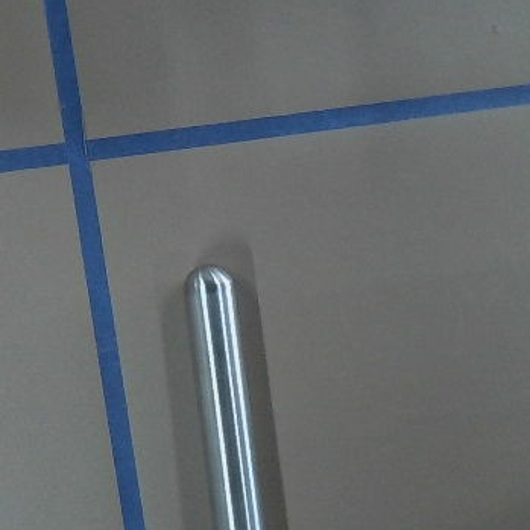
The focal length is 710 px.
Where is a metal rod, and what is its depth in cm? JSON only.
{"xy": [223, 394], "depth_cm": 33.0}
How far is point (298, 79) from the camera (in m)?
0.331
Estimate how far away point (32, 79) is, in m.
0.319
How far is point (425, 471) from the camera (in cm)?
35.1
